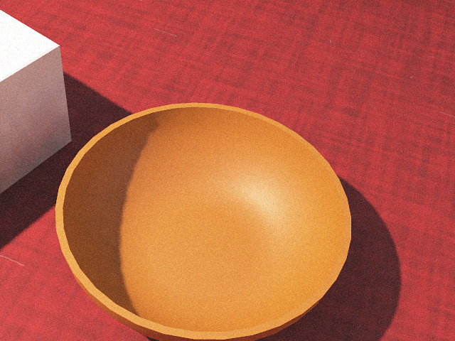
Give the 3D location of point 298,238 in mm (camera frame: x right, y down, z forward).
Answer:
(34, 32, 293)

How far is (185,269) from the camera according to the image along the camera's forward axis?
286mm

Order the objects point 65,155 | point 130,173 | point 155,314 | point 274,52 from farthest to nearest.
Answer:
1. point 274,52
2. point 65,155
3. point 130,173
4. point 155,314

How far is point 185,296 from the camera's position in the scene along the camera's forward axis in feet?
0.907

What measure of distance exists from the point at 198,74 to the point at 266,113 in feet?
0.167

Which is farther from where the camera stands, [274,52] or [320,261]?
[274,52]

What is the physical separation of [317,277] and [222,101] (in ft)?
0.456

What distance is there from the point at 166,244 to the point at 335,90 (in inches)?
6.18

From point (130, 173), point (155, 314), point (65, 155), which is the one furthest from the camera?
point (65, 155)

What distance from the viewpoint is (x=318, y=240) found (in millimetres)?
284

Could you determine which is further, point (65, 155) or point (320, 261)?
point (65, 155)

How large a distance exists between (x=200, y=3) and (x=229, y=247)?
0.205 m

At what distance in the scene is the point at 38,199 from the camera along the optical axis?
1.012 ft

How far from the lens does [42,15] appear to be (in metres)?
0.405

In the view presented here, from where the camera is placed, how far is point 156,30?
407mm

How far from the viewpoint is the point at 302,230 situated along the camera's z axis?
294 mm

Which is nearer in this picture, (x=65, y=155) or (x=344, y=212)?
(x=344, y=212)

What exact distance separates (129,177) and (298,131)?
0.353 feet

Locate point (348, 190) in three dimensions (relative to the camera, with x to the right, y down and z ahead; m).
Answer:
(0.065, 0.010, 0.333)

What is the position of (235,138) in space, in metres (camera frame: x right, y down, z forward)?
(0.004, -0.016, 0.314)

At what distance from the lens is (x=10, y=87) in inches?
10.81

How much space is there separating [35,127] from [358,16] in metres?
0.247

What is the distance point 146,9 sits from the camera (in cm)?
42.1
